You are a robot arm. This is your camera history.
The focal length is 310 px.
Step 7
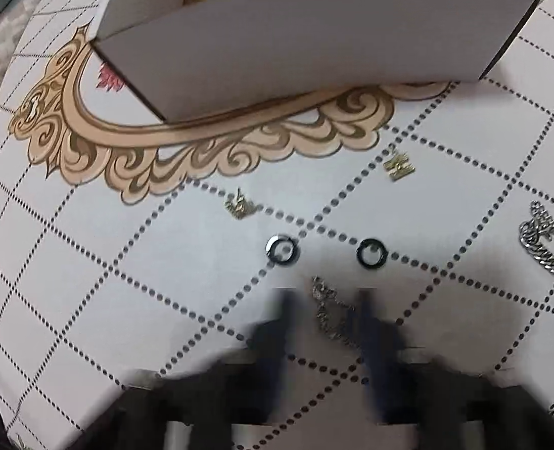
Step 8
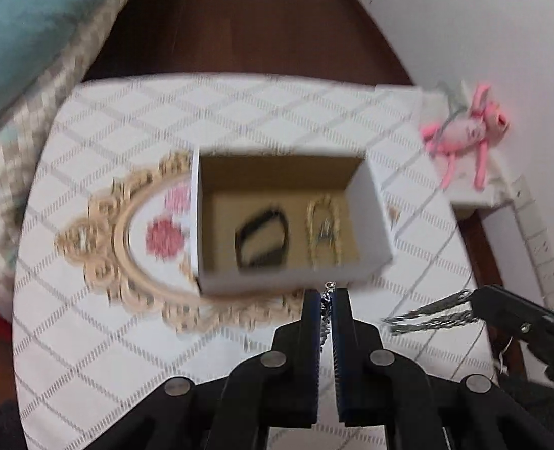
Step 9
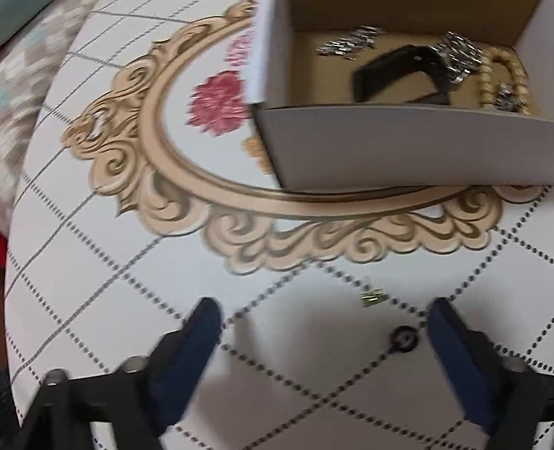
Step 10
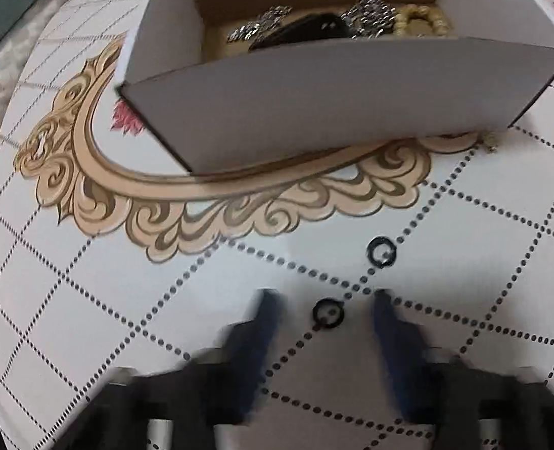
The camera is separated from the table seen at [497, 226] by 12.1 cm.
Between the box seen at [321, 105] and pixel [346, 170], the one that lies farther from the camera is pixel [346, 170].
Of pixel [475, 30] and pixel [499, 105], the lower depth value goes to pixel [499, 105].
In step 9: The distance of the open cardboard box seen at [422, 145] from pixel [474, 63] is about 11.2 cm.
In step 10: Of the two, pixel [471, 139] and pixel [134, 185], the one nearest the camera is pixel [471, 139].
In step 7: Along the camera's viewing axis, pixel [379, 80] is 13.4 cm out.
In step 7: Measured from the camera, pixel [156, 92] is 12.4 cm away.
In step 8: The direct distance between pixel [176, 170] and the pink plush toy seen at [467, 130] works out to 77.8 cm.
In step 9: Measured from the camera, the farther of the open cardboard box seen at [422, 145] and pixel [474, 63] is pixel [474, 63].
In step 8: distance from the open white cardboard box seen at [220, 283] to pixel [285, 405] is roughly 19.3 cm
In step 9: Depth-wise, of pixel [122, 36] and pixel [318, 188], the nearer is pixel [318, 188].
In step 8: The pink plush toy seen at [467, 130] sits 72.5 cm from the camera.
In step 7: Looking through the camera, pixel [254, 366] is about 7.7 cm away.
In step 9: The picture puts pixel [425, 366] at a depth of 12.2 cm.
